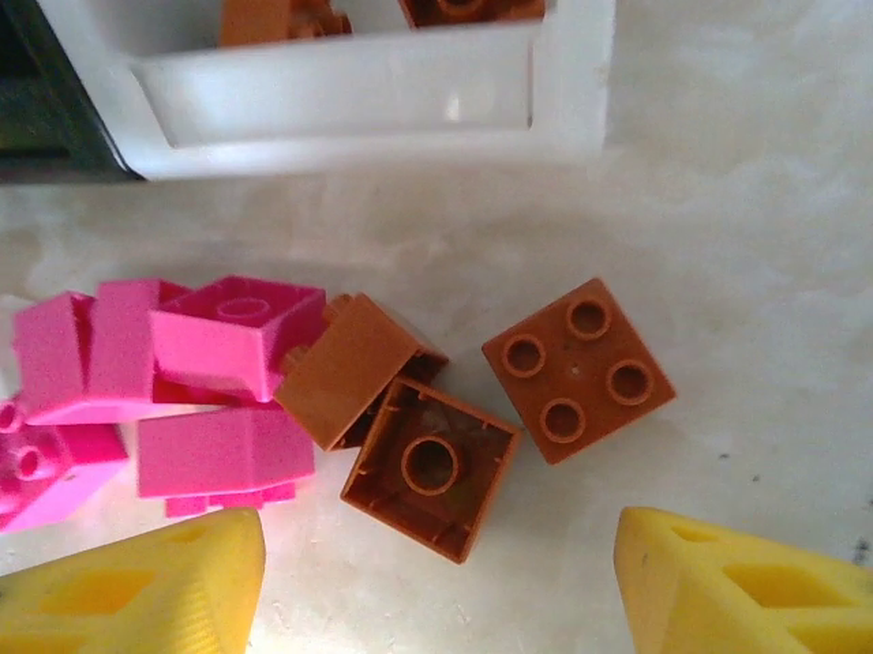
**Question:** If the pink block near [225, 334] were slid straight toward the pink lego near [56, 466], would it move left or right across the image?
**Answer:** left

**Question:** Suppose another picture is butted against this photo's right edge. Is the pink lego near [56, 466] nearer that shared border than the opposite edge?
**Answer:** no

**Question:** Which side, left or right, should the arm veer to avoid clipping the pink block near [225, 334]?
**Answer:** right

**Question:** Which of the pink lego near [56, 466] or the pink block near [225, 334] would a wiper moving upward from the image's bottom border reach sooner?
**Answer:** the pink lego

